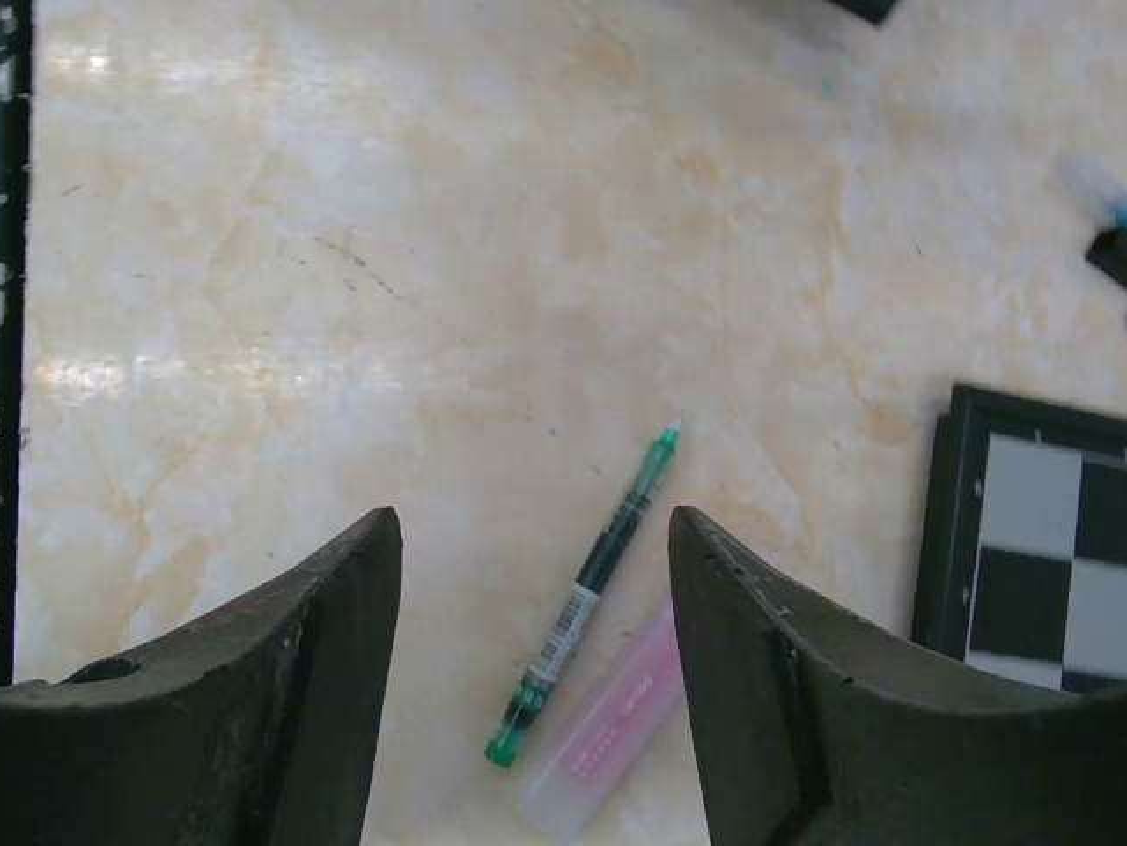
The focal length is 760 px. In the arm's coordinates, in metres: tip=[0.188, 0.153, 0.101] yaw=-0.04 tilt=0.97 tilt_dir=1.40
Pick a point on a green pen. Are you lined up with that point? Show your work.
Green pen: at (525, 704)
Going straight down, the gripper lands at: (484, 519)
Gap right in the image ≈ 0.012 m
Gap up in the image ≈ -0.056 m
Image right, in the arm's axes = (cos(yaw), sin(yaw)) = (cos(-0.04), sin(-0.04)) = (0.999, -0.040)
Image up, in the arm's axes = (-sin(yaw), cos(yaw)) = (0.040, 0.999)
Move = gap right × image right + gap up × image up = 0.012 × (0.999, -0.040) + (-0.056) × (0.040, 0.999) = (0.010, -0.056) m
Target = tip + move = (0.188, 0.153) + (0.010, -0.056) = (0.198, 0.097) m
Length of the move = √(0.010² + (-0.056)²) = 0.057 m
Lined up (within 0.02 m)? 0.057 ≥ 0.02, so no
